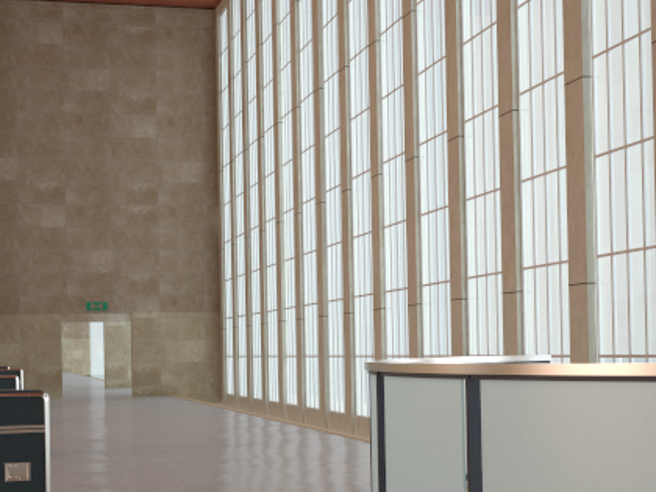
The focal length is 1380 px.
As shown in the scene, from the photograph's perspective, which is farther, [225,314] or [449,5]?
[225,314]

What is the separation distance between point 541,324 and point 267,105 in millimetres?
27827

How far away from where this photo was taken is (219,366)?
204 feet

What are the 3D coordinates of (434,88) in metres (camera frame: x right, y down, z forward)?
(2.47, -3.61, 31.92)

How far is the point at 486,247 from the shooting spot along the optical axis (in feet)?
93.2

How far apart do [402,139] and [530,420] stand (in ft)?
81.6

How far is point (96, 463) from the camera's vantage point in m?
24.2

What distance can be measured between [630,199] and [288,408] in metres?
27.5

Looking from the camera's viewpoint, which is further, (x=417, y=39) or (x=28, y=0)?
(x=28, y=0)

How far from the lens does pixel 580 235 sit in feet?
77.0

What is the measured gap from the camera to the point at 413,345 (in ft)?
108

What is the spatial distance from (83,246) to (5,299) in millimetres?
4039

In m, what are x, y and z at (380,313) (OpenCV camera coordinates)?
(1.37, 1.76, 35.96)

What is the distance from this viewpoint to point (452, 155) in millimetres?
30236

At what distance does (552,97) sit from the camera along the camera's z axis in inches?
989

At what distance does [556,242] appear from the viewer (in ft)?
81.5

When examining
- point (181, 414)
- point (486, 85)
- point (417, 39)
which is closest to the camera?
point (486, 85)

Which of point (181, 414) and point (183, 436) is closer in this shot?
point (183, 436)

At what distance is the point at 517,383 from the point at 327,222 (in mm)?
32490

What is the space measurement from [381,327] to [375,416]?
73.4 feet

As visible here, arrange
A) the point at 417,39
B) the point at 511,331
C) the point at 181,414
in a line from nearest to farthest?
the point at 511,331, the point at 417,39, the point at 181,414

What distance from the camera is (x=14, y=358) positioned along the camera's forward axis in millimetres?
60192

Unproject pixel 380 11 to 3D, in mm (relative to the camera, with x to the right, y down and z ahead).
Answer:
(1386, -6100, 36499)
